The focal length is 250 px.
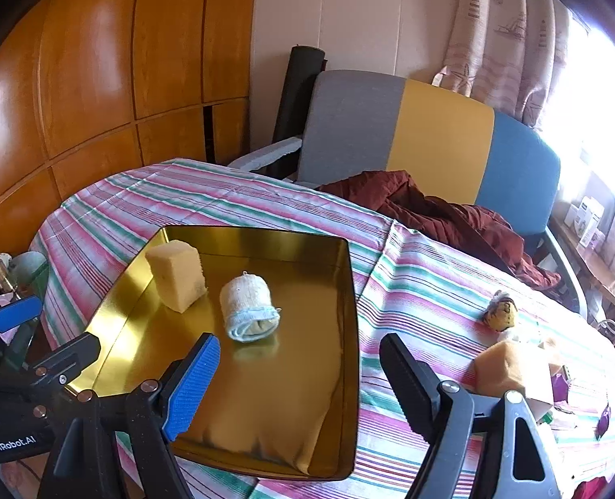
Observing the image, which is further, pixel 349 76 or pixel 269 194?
pixel 349 76

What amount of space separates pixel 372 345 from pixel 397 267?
158mm

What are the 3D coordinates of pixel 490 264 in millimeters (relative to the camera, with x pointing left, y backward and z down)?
(-411, -441, 26)

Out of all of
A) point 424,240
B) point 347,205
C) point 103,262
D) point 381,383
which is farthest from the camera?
point 347,205

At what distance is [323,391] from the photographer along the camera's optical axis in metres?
0.21

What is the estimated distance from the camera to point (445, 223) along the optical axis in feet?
1.68

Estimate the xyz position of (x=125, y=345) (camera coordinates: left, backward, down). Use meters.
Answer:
(0.215, -0.217, 0.110)

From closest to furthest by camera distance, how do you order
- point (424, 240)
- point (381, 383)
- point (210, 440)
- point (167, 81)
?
point (210, 440) < point (381, 383) < point (424, 240) < point (167, 81)

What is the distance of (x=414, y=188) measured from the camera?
58.9cm

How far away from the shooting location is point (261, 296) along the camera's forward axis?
256 millimetres

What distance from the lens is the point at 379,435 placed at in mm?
174

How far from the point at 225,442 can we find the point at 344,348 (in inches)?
6.15

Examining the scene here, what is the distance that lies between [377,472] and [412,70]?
1.34m

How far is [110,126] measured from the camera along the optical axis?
0.60m

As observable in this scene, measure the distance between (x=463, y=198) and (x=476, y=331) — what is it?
2.319 ft

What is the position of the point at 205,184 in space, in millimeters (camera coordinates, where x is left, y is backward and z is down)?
(252, -564, -165)

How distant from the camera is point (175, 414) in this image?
0.195 ft

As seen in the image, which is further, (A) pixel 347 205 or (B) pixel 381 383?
(A) pixel 347 205

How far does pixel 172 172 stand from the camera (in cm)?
63.3

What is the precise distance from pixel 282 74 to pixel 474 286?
1.36 metres

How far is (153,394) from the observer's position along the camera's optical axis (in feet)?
0.20

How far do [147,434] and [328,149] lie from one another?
3.460 ft
